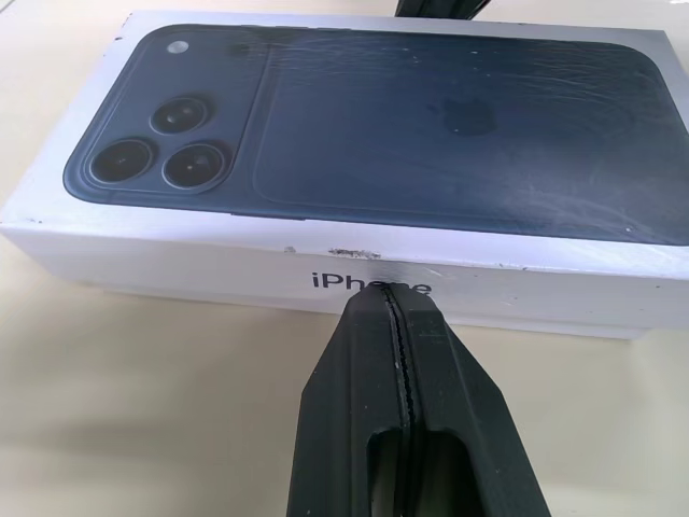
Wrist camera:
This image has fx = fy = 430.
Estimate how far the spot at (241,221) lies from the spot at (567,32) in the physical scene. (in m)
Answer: 0.114 m
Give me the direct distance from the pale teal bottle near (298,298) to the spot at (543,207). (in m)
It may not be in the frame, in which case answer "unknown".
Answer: unknown
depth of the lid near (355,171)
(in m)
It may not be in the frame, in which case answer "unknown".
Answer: 0.101 m
